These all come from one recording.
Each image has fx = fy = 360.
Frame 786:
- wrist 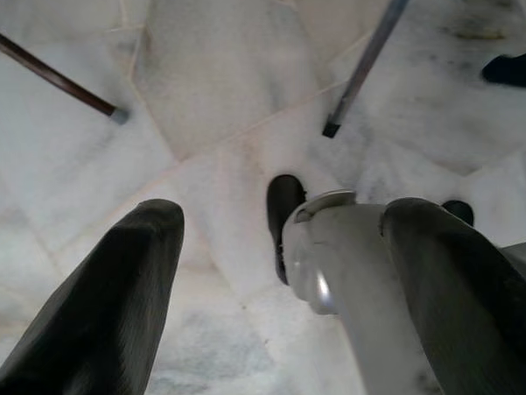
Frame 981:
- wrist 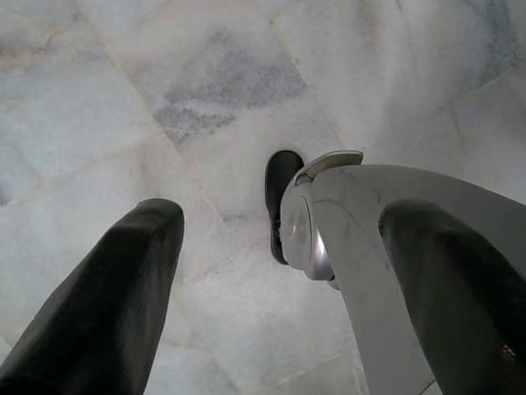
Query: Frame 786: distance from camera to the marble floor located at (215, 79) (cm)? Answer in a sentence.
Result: The marble floor located at (215, 79) appears at a camera distance of 60.8 cm.
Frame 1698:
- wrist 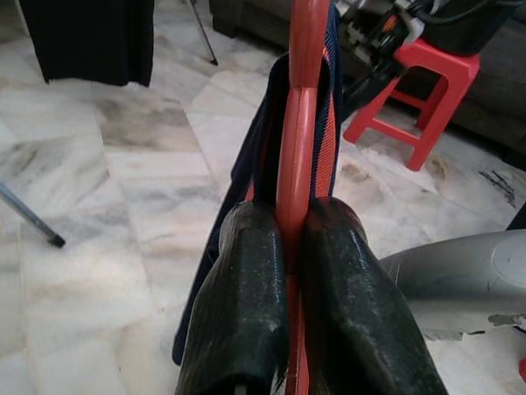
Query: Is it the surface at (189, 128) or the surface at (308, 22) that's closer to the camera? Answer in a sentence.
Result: Comparing how far the surface at (189, 128) and the surface at (308, 22) are from the camera, the nearer is the surface at (308, 22).
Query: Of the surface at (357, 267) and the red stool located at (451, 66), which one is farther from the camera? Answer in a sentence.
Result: Comparing the red stool located at (451, 66) with the surface at (357, 267), the object at greater depth is the red stool located at (451, 66).
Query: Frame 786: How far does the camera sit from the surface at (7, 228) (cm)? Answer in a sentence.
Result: The depth at the surface at (7, 228) is 62.9 cm.
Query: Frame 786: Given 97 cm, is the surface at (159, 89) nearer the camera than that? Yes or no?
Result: Yes
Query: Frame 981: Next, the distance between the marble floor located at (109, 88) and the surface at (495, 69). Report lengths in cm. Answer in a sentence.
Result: The segment joining the marble floor located at (109, 88) and the surface at (495, 69) has a length of 65.9 cm.
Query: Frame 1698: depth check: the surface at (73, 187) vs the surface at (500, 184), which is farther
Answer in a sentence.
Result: Comparing how far the surface at (73, 187) and the surface at (500, 184) are from the camera, the farther is the surface at (500, 184).
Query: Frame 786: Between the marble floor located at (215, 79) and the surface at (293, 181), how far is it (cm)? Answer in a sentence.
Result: The vector from the surface at (293, 181) to the marble floor located at (215, 79) has a length of 22.2 cm.
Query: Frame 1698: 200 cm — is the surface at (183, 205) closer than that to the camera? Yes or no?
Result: Yes
